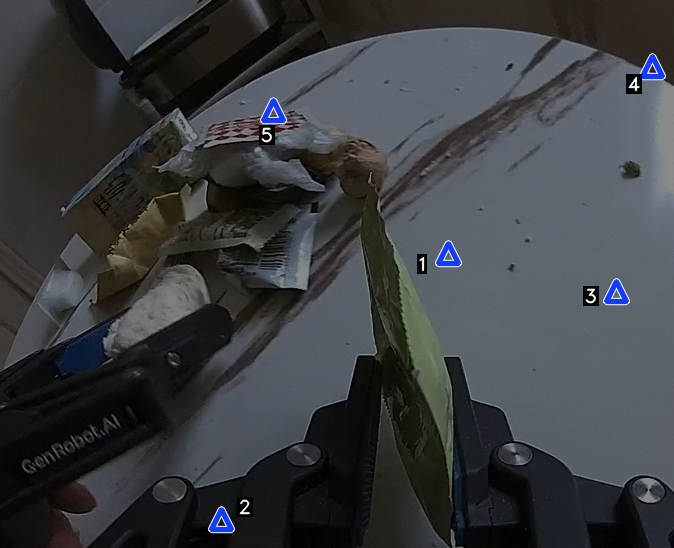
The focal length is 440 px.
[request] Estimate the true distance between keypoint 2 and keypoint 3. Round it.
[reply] 14 cm
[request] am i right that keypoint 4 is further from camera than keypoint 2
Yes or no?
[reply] yes
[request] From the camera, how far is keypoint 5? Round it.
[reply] 33 cm
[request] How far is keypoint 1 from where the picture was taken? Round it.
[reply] 17 cm
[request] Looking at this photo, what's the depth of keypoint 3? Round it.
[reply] 13 cm
